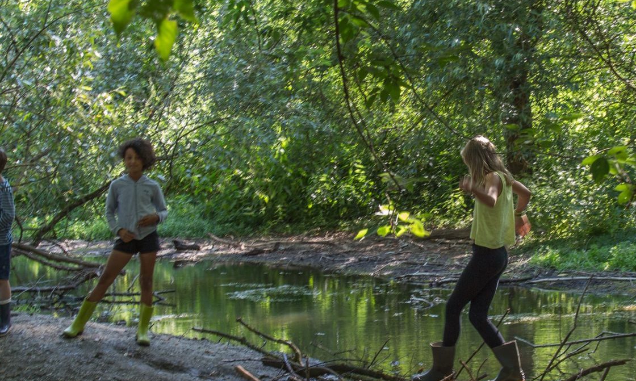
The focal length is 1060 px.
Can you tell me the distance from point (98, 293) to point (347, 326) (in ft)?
14.4

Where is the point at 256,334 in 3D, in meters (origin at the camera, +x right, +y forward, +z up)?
(-0.66, 11.36, -1.55)

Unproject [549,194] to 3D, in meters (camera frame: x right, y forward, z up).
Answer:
(4.62, 20.94, -0.08)

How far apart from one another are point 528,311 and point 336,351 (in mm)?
3813

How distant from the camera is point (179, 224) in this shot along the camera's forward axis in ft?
97.4

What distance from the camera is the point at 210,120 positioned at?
748 inches

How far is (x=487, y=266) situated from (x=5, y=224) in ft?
15.0

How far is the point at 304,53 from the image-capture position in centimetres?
826

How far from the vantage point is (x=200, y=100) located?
73.4ft

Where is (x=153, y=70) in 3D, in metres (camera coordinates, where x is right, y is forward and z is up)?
(-2.97, 19.12, 2.17)

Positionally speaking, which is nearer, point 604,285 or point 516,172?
point 604,285

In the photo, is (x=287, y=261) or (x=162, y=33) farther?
(x=287, y=261)

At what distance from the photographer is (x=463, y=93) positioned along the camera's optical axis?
1708cm

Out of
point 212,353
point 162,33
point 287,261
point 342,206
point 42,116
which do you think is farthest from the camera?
point 342,206

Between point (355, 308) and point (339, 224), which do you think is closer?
point (355, 308)

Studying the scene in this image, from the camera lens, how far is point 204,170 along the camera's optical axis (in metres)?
17.0

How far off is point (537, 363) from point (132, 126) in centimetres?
890

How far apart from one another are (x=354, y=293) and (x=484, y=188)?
31.3 feet

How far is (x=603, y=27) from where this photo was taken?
47.0ft

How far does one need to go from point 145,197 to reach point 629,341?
5437mm

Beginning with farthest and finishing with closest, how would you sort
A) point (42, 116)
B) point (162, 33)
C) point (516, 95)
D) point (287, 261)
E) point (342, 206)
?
point (342, 206) > point (287, 261) > point (516, 95) > point (42, 116) > point (162, 33)

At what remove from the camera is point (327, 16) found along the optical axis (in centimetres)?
571

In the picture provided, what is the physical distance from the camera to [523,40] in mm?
18932
